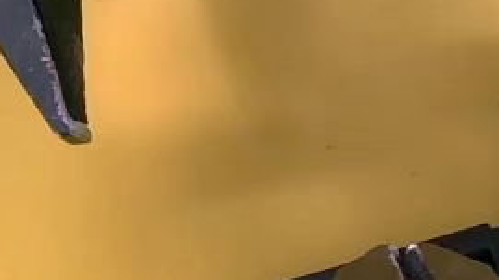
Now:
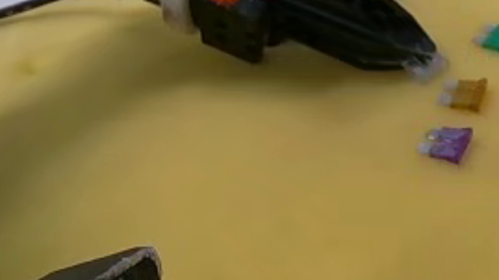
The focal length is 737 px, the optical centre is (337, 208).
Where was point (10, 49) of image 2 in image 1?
out of view
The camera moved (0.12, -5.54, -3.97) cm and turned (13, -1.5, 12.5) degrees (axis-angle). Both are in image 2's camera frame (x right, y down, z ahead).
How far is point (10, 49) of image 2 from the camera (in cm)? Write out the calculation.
Same point in image 1: out of view, so can't triangulate
Estimated depth ≈ 39.9 cm
